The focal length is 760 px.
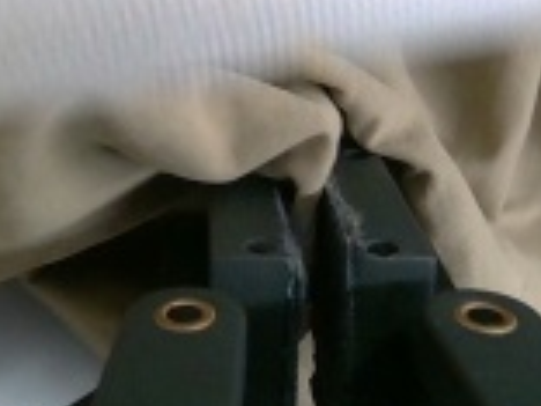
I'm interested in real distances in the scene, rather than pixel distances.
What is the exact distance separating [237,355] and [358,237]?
2.0 cm

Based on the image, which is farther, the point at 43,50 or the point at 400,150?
the point at 400,150

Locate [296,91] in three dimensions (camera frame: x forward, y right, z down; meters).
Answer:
(0.092, 0.003, -0.014)

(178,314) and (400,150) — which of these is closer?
(178,314)

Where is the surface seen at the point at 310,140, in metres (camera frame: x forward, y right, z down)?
(0.093, 0.005, -0.008)

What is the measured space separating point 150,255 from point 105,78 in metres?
0.037

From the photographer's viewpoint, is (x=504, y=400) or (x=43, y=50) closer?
(x=504, y=400)

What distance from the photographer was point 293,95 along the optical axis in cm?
9.1

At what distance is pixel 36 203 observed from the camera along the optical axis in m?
0.095

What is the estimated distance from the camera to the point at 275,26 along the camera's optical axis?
0.087 metres

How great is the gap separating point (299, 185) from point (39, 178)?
3.3 cm

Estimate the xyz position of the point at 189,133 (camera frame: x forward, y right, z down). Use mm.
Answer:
(89, -10, -8)

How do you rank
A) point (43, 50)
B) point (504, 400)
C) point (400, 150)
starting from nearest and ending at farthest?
point (504, 400), point (43, 50), point (400, 150)

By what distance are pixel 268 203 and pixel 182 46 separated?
21mm

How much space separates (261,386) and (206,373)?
0.017 metres

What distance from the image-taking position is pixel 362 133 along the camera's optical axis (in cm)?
10.0

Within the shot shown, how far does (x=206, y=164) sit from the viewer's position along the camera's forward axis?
9.0cm

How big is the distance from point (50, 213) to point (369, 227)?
4.1 cm

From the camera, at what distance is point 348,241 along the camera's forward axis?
0.079m

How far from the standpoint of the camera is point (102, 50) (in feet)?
0.275

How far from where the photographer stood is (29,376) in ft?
0.428

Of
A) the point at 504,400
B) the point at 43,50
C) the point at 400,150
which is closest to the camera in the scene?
the point at 504,400

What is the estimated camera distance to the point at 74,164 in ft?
0.311
